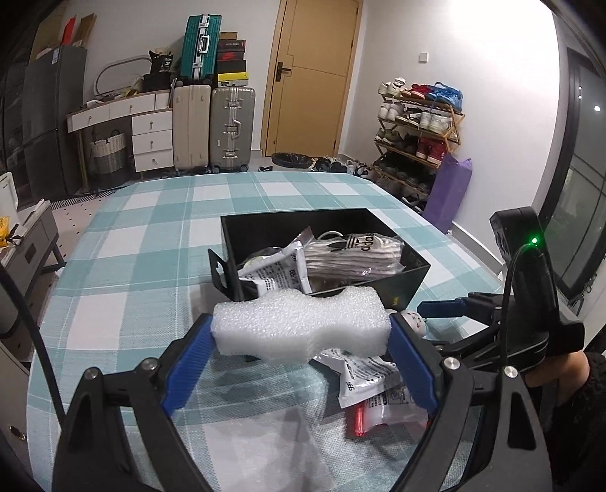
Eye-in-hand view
nearest pick (the spot at (244, 96), the black box at (402, 286)): The black box at (402, 286).
camera-to-white foam block at (299, 322) distance: 0.105 m.
viewer distance to the spot at (154, 164): 1.497 m.
the black box at (402, 286)–the teal checked cloth at (159, 227) distance: 0.339 m.
the printed pouch at (280, 270) ↔ the white foam block at (299, 322) distance: 0.101 m.
deeper of the teal checked cloth at (159, 227) and the printed pouch at (280, 270): The teal checked cloth.
the spot at (291, 127) depth value: 2.207 m.
